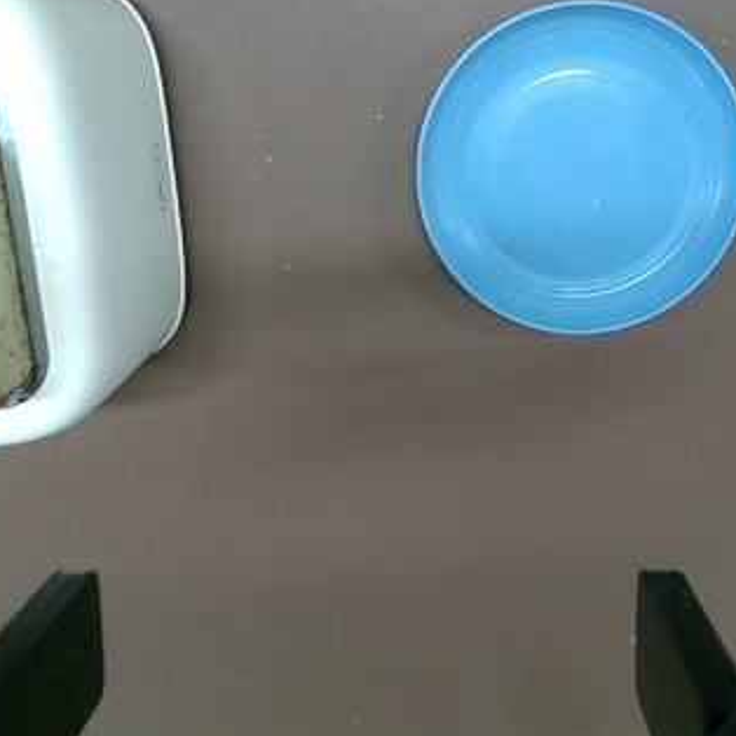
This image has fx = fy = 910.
Right or left? Which way must the toaster at 106,144 be moved for it to appear horizontally centred in the photo?
Answer: right
To get the blue plate at 584,162 to the horizontal middle of the wrist-camera image, which way does it need to be moved sideways?
Answer: left
Assess: is the blue plate at 584,162 narrow enough for a finger spread of 20 inches?
Answer: Yes.
